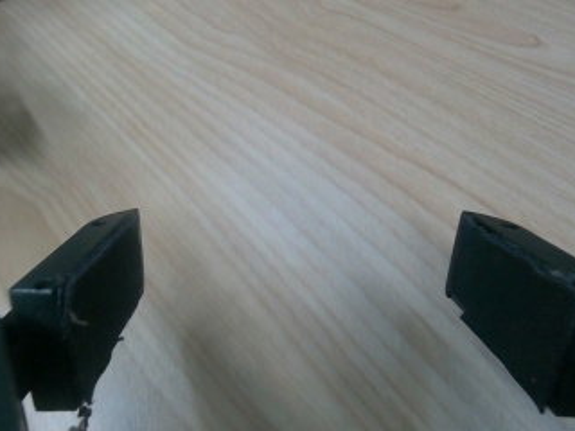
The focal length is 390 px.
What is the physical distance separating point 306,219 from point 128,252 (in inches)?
2.60

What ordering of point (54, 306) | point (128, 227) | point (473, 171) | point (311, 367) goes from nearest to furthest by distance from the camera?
point (54, 306)
point (128, 227)
point (311, 367)
point (473, 171)

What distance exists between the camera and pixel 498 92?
169 millimetres

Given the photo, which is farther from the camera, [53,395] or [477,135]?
[477,135]

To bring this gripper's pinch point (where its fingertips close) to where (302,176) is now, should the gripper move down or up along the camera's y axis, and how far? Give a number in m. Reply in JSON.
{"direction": "up", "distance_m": 0.021}

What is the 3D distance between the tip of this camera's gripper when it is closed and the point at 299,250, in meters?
0.02

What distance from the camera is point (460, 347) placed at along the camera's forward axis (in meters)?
0.11

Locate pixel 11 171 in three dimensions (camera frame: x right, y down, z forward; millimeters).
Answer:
(-110, -18, 147)

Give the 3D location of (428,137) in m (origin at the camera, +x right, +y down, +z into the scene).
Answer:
(0.054, -0.030, 0.156)

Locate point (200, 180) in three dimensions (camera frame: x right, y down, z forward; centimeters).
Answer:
(-3.3, -1.3, 14.4)

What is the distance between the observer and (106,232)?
0.08 m

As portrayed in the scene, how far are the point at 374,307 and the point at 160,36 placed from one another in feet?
0.55

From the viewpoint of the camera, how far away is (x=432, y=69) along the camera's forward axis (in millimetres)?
178

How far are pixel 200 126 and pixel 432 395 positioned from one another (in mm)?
124

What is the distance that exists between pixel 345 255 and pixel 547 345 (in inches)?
2.51

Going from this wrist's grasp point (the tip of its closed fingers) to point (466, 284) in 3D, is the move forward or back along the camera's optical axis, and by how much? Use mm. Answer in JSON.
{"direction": "back", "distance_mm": 22}

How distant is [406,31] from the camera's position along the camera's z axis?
19.3cm

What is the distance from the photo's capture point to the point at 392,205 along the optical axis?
138 mm

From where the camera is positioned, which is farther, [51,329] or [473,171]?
[473,171]

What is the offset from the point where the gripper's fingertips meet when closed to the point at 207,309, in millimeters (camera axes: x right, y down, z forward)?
(-24, 22, 5)

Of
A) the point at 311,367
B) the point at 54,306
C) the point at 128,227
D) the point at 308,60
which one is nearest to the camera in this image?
the point at 54,306

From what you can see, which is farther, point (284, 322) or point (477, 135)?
point (477, 135)

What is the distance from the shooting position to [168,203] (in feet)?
0.46

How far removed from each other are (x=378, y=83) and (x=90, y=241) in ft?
0.46

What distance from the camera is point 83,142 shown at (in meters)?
0.15

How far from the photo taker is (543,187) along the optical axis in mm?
142

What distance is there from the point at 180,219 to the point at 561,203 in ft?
0.43
